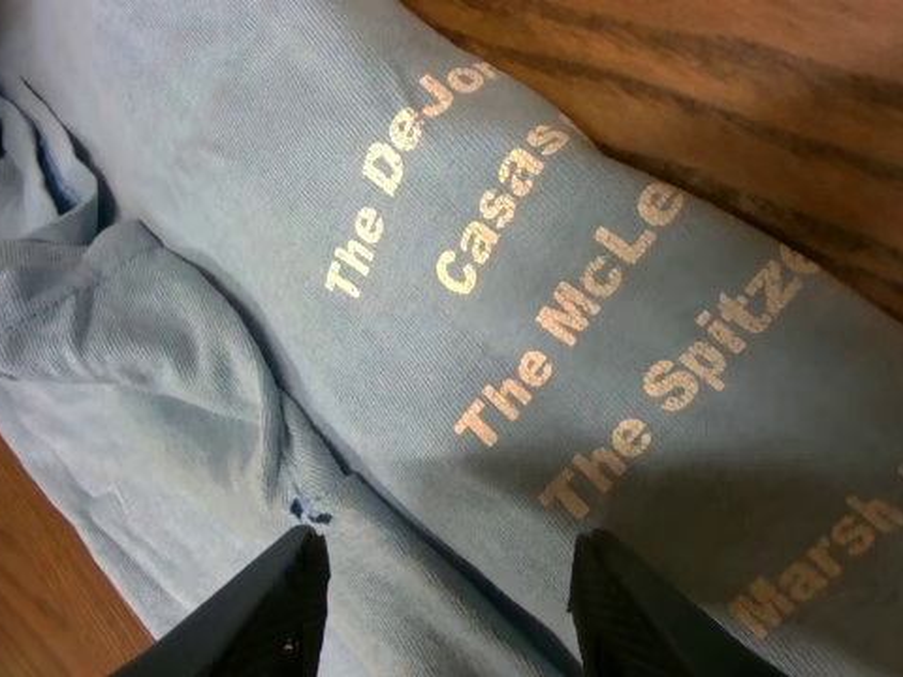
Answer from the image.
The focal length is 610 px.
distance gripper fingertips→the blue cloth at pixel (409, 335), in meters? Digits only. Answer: 0.042
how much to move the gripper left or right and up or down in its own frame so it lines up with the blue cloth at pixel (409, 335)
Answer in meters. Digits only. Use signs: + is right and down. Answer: -0.007, -0.023
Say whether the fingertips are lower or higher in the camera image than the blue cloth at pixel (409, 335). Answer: lower
